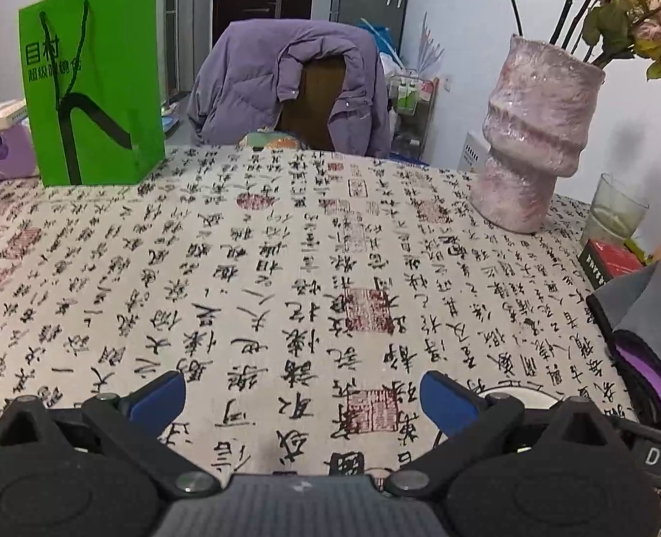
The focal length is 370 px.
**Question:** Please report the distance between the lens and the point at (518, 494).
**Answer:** 5.0 centimetres

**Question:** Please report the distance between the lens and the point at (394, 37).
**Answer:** 248.7 centimetres

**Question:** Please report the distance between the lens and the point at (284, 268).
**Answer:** 33.8 centimetres

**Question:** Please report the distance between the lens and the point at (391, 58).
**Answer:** 191.1 centimetres

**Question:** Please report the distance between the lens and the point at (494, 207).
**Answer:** 44.8 centimetres

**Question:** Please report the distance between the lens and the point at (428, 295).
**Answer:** 33.2 centimetres

